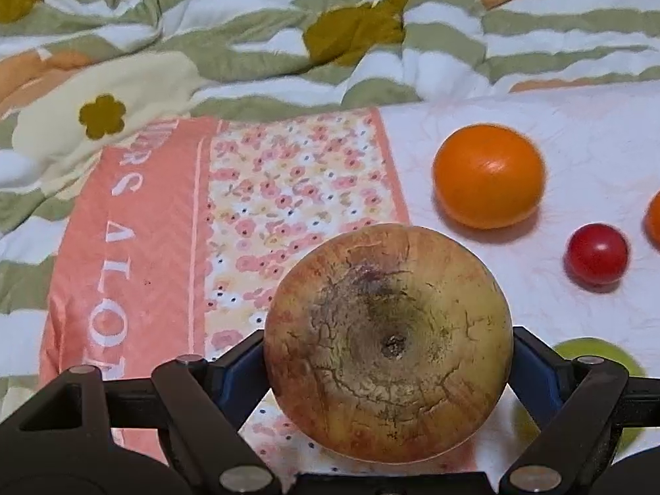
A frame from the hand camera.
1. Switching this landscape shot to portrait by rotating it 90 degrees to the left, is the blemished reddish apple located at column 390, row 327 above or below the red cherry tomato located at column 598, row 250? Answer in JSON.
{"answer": "below"}
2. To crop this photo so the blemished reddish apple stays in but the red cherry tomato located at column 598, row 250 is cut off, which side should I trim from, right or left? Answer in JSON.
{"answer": "right"}
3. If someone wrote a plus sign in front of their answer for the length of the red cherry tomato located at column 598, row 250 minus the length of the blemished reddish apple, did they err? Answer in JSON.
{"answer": "yes"}
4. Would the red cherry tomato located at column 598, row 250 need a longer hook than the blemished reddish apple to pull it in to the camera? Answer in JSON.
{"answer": "yes"}
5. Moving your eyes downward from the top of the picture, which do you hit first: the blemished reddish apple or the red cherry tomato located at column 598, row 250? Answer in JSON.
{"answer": "the red cherry tomato"}
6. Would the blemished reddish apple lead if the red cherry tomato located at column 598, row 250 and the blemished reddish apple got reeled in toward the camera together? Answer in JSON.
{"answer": "yes"}
